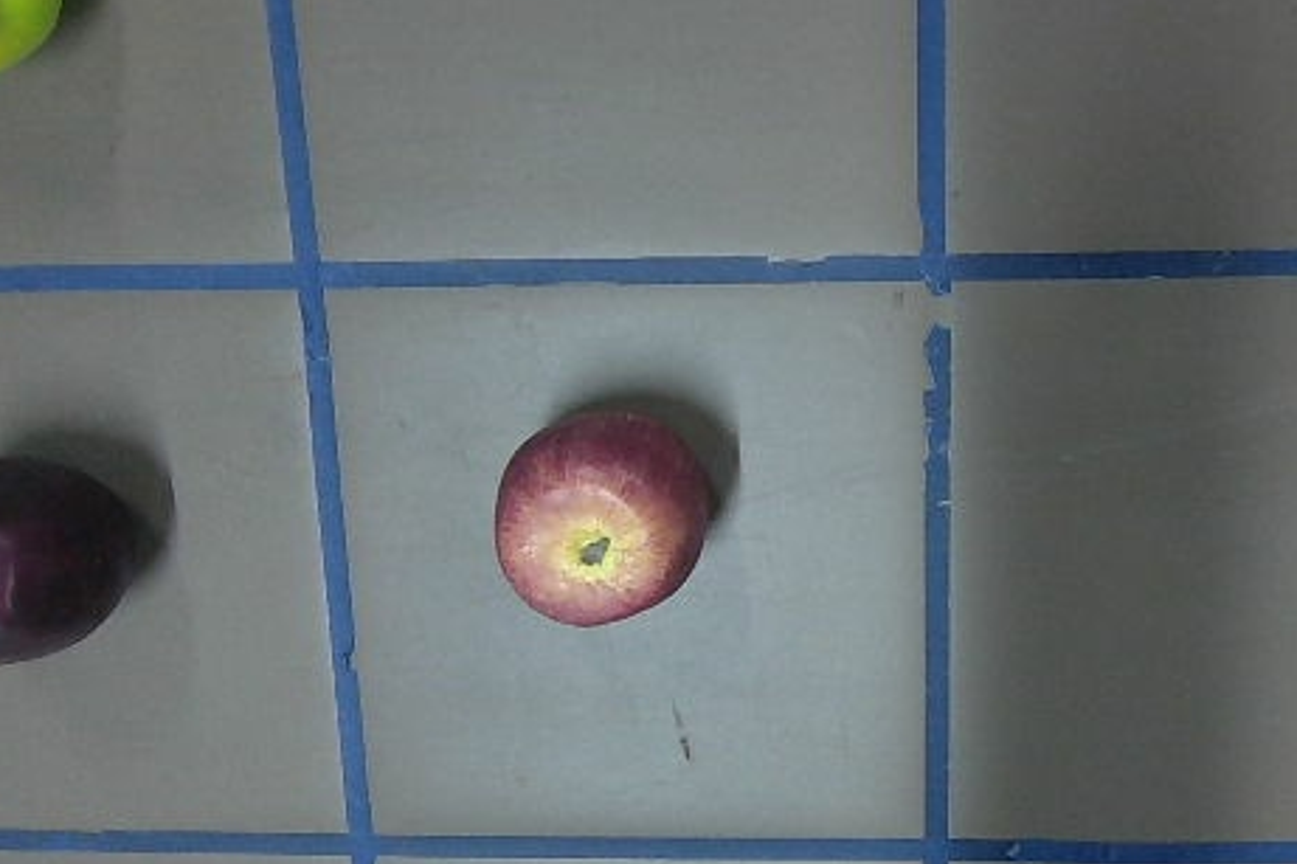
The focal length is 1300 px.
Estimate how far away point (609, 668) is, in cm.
52.6
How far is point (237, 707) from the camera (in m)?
0.537
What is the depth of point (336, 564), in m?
0.523
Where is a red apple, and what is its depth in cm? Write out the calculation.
Location: (600, 519)
Edges: (496, 519), (713, 519)
Apparent size = 713 - 496 = 217 px
Actual size ≈ 7.6 cm
Distance = focal length · actual size / apparent size = 1300 · 7.6 / 217 = 45.5 cm
